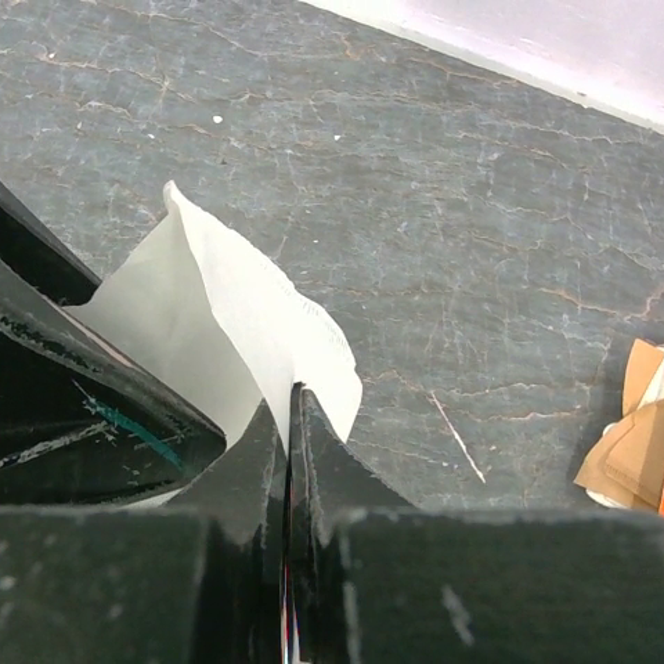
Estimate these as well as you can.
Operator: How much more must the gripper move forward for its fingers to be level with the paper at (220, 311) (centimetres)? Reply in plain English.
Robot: Moving straight along its axis, the tool tip reaches the level of the paper at (220, 311) after 0.6 cm.
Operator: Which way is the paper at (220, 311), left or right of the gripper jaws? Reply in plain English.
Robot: To line up with the paper at (220, 311), the gripper must shift left.
